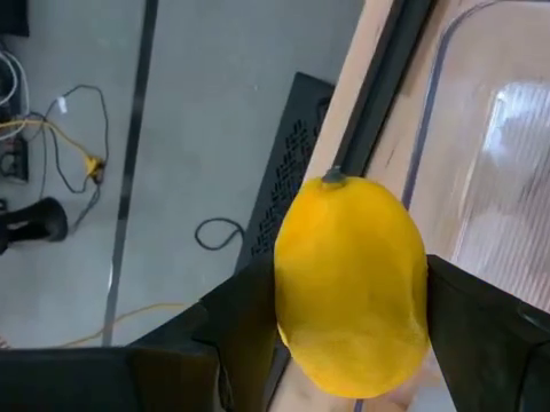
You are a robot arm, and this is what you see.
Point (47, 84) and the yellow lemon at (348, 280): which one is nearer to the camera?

The yellow lemon at (348, 280).

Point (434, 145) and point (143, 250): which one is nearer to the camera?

Point (434, 145).

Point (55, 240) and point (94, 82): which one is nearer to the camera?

Point (94, 82).

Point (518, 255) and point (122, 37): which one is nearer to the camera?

Point (518, 255).

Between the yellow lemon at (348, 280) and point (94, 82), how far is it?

2.04 metres.

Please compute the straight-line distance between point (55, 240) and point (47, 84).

0.86 metres.

